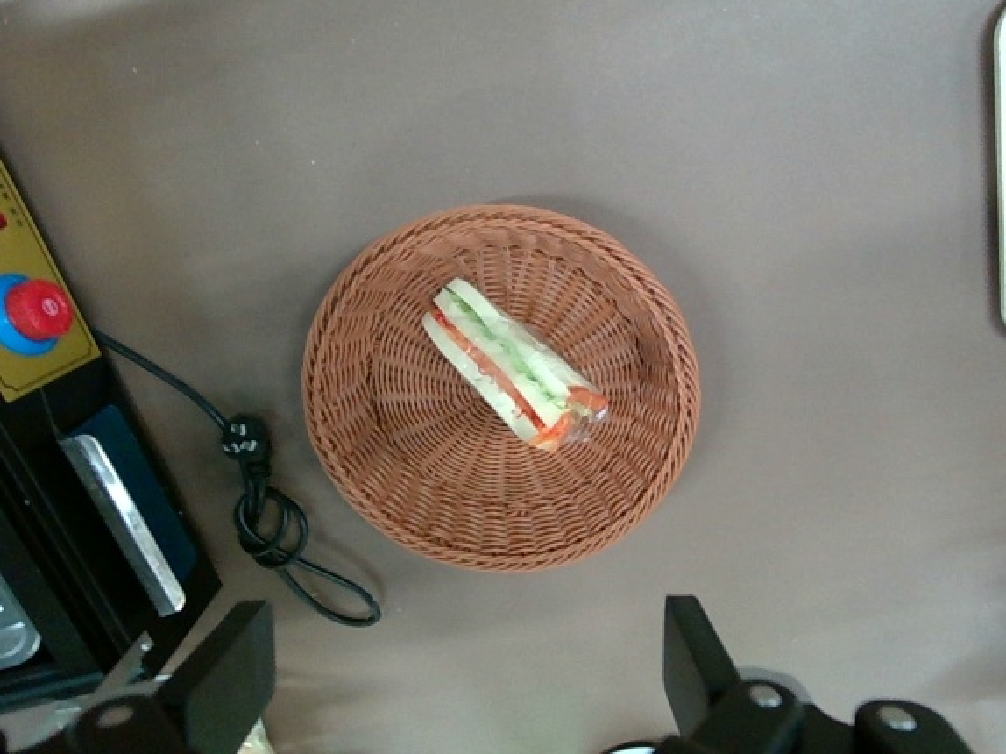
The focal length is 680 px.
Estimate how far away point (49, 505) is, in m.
0.43
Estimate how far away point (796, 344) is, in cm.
54.5
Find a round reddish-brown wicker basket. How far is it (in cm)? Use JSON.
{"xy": [417, 455], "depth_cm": 55.9}
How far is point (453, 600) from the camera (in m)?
0.62
